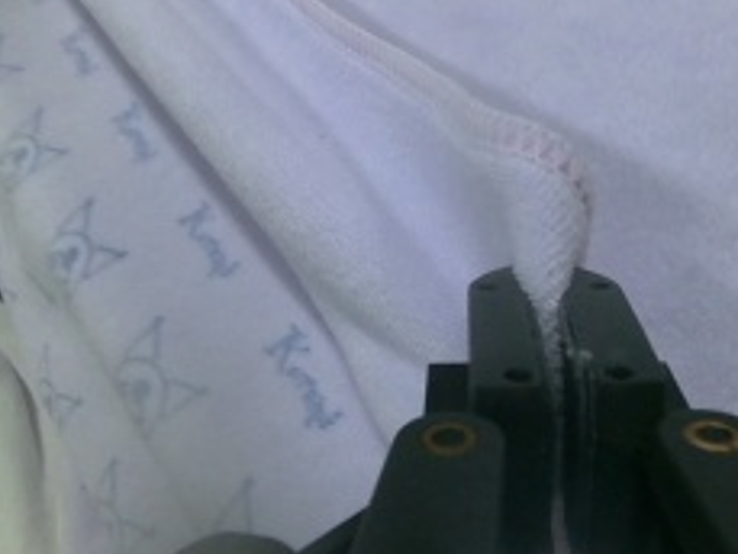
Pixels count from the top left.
pixel (307, 156) depth from viewpoint: 17cm
pixel (497, 143) camera depth: 14cm
range to pixel (700, 307): 13cm
d(pixel (307, 156), pixel (262, 368)): 5cm
range to pixel (633, 4): 17cm
3D distance between pixel (613, 120) and pixel (633, 4): 3cm
